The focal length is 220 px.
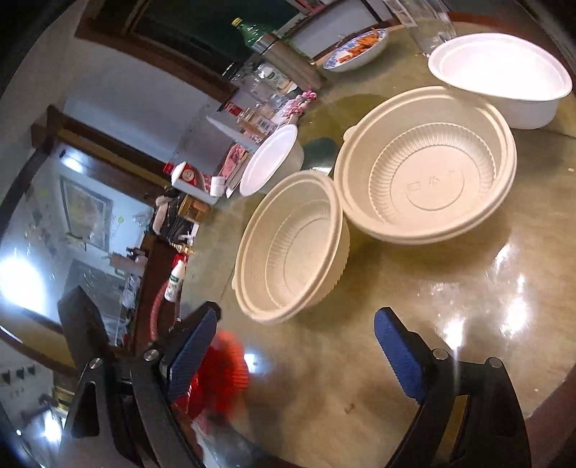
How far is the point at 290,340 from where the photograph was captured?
0.825 ft

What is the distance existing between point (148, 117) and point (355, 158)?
2063 millimetres

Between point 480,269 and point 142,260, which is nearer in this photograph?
point 480,269

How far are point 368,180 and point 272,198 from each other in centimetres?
10.9

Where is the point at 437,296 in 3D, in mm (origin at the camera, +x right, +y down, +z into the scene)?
(118, 40, 152)

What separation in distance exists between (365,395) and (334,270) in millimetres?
122

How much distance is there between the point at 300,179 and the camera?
21.2 cm

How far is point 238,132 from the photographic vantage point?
1.334ft

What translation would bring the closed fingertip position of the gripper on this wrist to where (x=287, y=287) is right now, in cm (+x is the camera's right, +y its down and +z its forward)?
(-0.8, 0.5, 10.3)

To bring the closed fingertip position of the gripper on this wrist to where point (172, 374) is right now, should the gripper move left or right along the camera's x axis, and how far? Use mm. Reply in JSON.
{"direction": "left", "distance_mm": 47}

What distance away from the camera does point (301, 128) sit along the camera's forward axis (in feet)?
1.27

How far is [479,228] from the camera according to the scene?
0.14m

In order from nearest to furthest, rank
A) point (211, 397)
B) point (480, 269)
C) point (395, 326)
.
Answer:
1. point (395, 326)
2. point (480, 269)
3. point (211, 397)

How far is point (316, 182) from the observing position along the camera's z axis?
19.0 cm

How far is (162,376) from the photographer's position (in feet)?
0.21

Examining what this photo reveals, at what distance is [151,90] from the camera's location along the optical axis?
1.16m

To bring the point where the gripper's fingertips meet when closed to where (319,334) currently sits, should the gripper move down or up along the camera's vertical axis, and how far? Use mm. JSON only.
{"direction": "down", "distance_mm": 57}

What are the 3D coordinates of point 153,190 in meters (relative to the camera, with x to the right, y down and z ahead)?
(-1.134, -0.465, 1.484)

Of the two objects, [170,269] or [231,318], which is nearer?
[231,318]

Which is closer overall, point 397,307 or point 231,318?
point 397,307

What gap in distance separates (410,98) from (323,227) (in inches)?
6.24

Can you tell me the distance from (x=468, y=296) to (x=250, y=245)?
228 millimetres

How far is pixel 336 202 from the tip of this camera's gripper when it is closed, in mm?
82

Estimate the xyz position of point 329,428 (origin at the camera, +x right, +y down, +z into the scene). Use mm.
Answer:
(36, 181, 167)

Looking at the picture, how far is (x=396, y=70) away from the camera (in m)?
0.28

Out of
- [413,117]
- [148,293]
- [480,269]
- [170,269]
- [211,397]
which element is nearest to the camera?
[480,269]

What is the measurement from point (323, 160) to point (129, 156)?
189.9 cm
